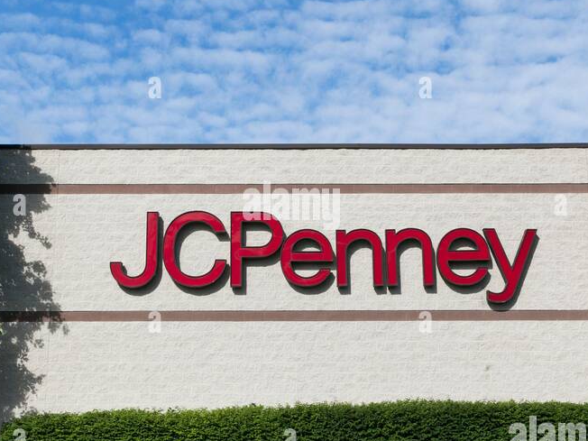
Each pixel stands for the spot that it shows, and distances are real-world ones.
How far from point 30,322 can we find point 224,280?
165 inches

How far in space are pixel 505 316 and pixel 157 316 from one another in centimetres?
742

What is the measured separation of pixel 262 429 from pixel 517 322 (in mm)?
5939

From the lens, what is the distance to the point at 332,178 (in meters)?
19.2

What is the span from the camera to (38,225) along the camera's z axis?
1879 centimetres

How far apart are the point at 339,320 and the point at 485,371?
3.25m

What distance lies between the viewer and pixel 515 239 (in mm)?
18917

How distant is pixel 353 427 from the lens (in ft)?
55.5

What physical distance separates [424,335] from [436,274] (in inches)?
52.1

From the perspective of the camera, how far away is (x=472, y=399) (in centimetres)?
1810

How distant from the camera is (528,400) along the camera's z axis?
18014mm

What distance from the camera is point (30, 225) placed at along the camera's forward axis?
739 inches

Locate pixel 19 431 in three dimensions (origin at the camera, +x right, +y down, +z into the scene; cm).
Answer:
(-539, 415, 1700)

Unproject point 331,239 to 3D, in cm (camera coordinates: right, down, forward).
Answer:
(81, 41, 1886)

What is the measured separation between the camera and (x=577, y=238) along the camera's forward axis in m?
18.9

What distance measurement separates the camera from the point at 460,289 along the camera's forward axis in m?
18.7

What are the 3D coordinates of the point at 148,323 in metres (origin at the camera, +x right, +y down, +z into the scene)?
(-3.09, 2.18, 18.43)

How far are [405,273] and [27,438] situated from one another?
27.7ft
